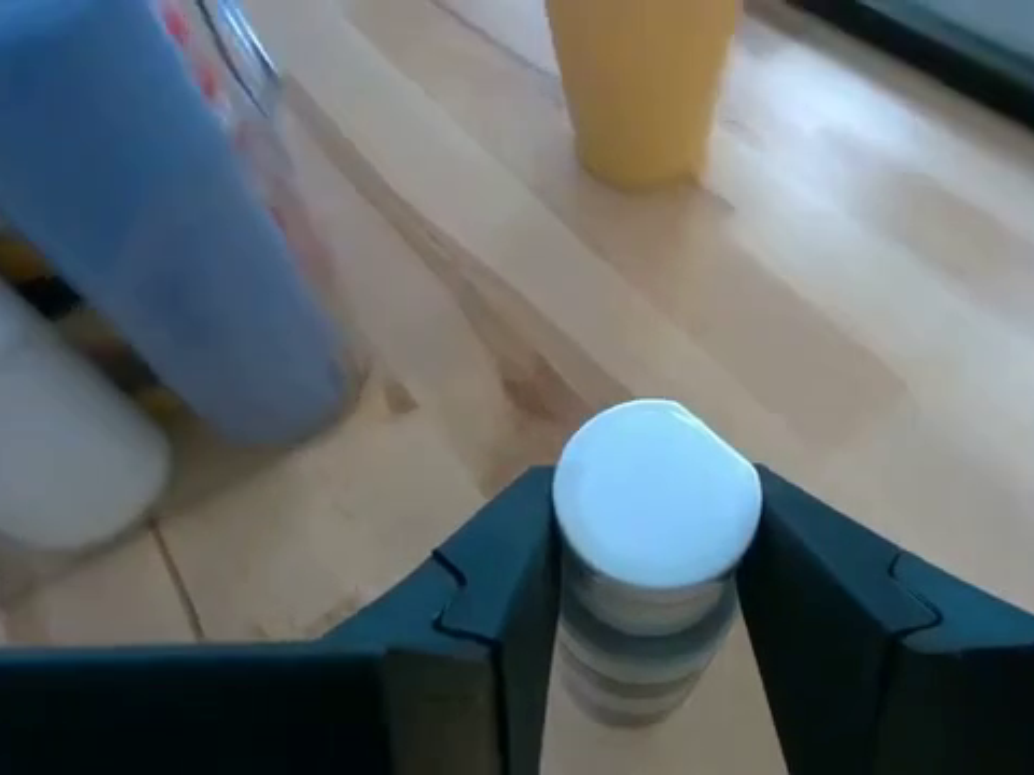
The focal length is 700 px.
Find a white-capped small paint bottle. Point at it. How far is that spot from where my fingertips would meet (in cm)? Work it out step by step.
Where the fingertips would meet: pixel (662, 502), depth ≈ 10.9 cm
White-capped small paint bottle: pixel (655, 485), depth ≈ 8.8 cm
Forward = object depth - fingertip depth = 8.8 - 10.9 = -2.1 cm
Right of the fingertips ≈ -0.3 cm
Down from the fingertips ≈ -0.6 cm
Total distance = √(forward² + right² + down²) = √((-2.1)² + (-0.3)² + (-0.6)²) = 2.2 cm
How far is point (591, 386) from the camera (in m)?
0.233
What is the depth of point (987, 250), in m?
0.260
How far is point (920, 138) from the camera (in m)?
0.297
